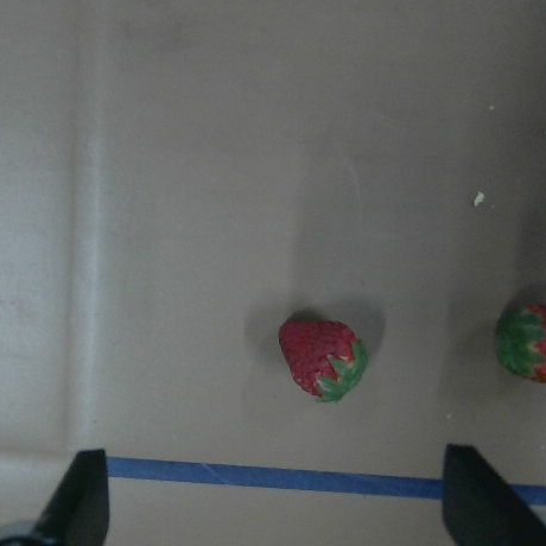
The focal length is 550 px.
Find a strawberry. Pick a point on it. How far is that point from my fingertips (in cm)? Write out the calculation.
Where the fingertips would meet: at (272, 461), depth ≈ 16.0 cm
Strawberry: at (325, 356), depth ≈ 21.4 cm
Forward = object depth - fingertip depth = 21.4 - 16.0 = 5.4 cm
Right of the fingertips ≈ 2.5 cm
Down from the fingertips ≈ -2.1 cm
Total distance = √(forward² + right² + down²) = √(5.4² + 2.5² + (-2.1)²) = 6.3 cm
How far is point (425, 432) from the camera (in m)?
0.250
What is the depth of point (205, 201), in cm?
23.0
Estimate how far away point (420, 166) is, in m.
0.227
